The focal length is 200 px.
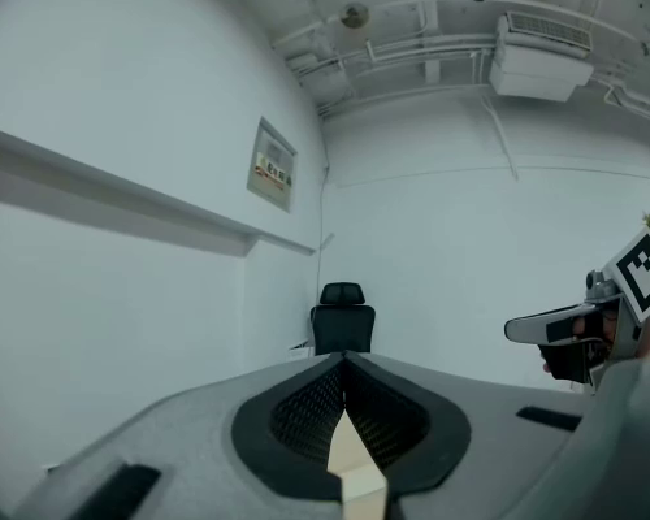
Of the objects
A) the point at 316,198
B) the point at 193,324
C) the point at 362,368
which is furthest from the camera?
the point at 316,198

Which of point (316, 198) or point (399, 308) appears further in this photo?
point (316, 198)

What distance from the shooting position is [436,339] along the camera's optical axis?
129.8 cm

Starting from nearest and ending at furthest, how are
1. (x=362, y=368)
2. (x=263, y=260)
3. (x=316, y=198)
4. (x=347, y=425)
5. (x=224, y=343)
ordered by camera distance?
1. (x=362, y=368)
2. (x=347, y=425)
3. (x=224, y=343)
4. (x=263, y=260)
5. (x=316, y=198)

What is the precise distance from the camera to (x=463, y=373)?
116.9cm

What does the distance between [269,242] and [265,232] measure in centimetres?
11.3

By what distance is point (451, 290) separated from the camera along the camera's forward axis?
1296 mm

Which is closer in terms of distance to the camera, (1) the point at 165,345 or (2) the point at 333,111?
(1) the point at 165,345

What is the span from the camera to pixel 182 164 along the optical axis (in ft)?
2.220

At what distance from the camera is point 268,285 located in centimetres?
124.2

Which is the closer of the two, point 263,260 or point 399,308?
point 263,260

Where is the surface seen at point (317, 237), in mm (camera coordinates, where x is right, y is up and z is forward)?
(-64, 202, 1737)

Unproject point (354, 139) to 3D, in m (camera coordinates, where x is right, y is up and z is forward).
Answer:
(0.288, 1.229, 1.805)

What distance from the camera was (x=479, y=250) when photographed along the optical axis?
1.242 meters

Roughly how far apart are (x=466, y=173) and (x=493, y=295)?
1010 mm

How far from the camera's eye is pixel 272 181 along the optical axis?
126.7cm

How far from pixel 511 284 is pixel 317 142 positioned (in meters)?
2.119

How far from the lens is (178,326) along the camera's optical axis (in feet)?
2.567

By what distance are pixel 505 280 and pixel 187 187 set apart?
2000 mm

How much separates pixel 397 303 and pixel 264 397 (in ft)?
5.047

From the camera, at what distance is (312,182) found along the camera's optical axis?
1.696m

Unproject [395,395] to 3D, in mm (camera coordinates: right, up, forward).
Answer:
(27, -52, 64)

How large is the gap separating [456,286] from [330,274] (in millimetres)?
1022
